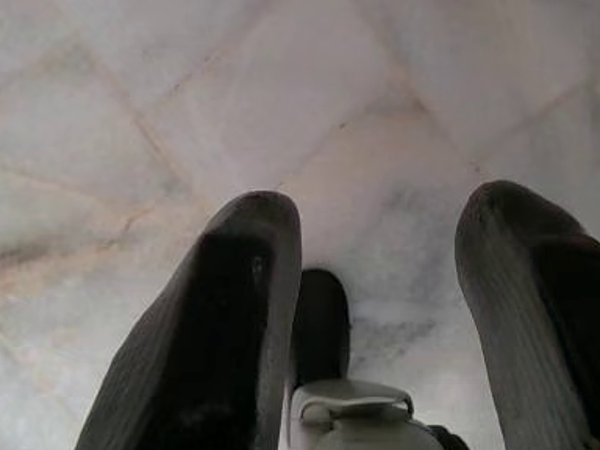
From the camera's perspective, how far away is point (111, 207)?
2.225ft

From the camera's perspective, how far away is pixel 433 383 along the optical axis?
2.249 feet

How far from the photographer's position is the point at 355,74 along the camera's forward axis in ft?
2.244

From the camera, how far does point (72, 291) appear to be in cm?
67.7

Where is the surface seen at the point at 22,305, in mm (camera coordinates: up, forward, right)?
(-80, 675, -282)

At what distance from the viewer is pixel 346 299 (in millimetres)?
684

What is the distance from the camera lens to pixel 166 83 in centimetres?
67.9

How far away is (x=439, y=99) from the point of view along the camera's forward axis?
68.7cm

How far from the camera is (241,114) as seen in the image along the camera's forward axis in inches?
26.81

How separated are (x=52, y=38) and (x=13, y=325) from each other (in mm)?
302

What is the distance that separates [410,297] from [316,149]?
18.7 centimetres

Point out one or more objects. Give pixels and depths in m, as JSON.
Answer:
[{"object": "tiled floor", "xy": [64, 32], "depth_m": 0.678}]

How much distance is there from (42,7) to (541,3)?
21.66 inches

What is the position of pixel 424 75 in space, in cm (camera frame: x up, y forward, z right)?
(16.5, 68.6, 13.6)

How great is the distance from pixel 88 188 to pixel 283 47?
254mm
